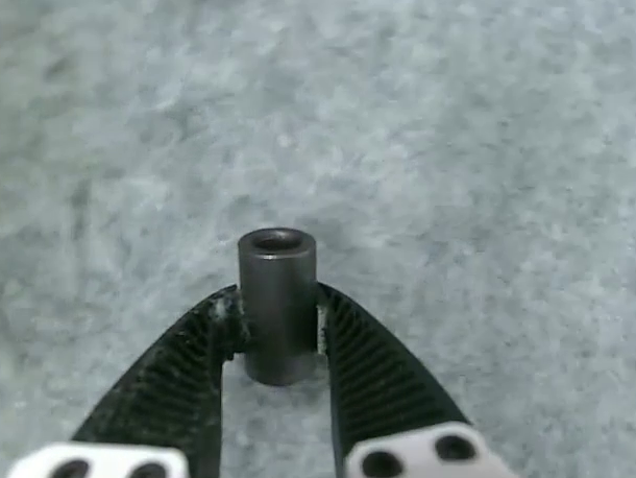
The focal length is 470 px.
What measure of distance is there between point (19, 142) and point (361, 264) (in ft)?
0.325

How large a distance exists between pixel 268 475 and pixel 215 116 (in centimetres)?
10.6

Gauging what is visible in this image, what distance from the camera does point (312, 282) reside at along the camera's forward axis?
113 millimetres

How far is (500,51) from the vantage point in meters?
0.161

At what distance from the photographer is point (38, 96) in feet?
0.398

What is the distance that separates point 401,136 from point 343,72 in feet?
0.089

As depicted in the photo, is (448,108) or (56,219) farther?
(448,108)

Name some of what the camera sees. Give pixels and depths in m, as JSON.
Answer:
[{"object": "sleeve", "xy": [277, 293], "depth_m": 0.109}]

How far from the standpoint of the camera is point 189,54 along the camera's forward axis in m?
0.132

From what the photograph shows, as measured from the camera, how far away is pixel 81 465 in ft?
0.236

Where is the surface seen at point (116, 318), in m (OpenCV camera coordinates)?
(-0.054, 0.021, 0.127)

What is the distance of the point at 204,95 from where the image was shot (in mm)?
134

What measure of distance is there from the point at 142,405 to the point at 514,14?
16.5 centimetres

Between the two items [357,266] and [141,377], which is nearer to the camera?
[141,377]

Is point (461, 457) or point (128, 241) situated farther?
point (128, 241)

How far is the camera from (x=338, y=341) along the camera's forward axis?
0.105 metres

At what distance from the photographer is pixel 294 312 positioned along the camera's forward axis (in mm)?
112

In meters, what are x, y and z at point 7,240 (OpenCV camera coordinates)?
(-0.078, 0.000, 0.119)
